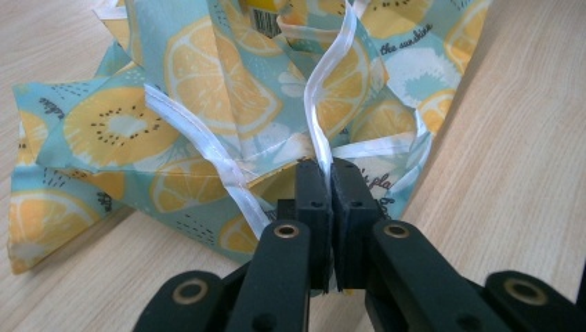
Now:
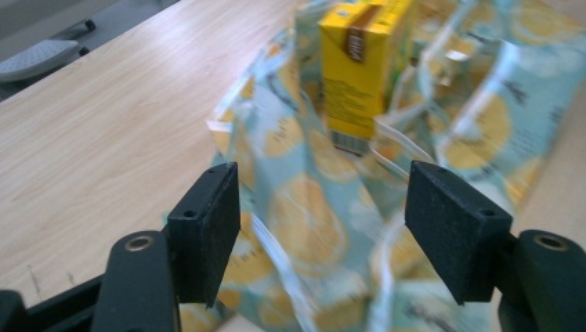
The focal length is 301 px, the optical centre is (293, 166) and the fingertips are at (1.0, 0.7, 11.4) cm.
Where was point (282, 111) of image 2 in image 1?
out of view
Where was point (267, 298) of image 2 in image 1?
[158, 175]
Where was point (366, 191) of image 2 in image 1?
[295, 67]
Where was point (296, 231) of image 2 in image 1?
[205, 86]
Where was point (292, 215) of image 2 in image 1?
[198, 67]
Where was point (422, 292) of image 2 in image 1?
[362, 153]
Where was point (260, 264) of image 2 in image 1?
[154, 139]
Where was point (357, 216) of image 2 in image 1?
[289, 85]
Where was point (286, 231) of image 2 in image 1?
[191, 88]
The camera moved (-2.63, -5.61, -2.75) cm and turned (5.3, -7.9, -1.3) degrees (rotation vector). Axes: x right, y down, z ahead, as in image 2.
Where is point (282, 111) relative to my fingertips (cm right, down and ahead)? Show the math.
In image 1: out of view, so can't triangulate
Depth: about 18.5 cm
Right of the camera = (x - centre x) * depth / focal length = (282 - 293) * 18.5 / 301 = -0.7 cm
Down from the camera = (y - centre y) * depth / focal length = (111 - 166) * 18.5 / 301 = -3.4 cm
From the fingertips = (right, down, depth) - fingertips = (-0.7, -3.4, 18.5) - (1.0, 0.7, 11.4) = (-1.7, -4.1, 7.1) cm
Would the fingertips close on that exact spot? no
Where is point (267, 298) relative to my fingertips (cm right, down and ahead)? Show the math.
In image 1: (158, 175)
Lens distortion: small
With the camera's turn undone = (158, 175) rotated by (-5.3, 7.9, 1.3) degrees = (204, 199)
Shift in y = 199 - 298 = -99 px
Pixels from centre = 199 - 166 = 33 px
Depth = (focal length * move down - pixels from centre * move ahead) / shift = (301 * (-5.61) - 33 * (-2.75)) / (-99) = (-1688.61 - (-90.75)) / (-99) = -1597.86 / (-99) = 16.1 cm
Right of the camera = (x - centre x) * depth / focal length = (267 - 293) * 16.1 / 301 = -1.4 cm
Down from the camera = (y - centre y) * depth / focal length = (298 - 166) * 16.1 / 301 = 7.1 cm
From the fingertips = (right, down, depth) - fingertips = (-1.4, 7.1, 16.1) - (1.0, 0.7, 11.4) = (-2.4, 6.4, 4.7) cm
Would the fingertips close on that exact spot? no
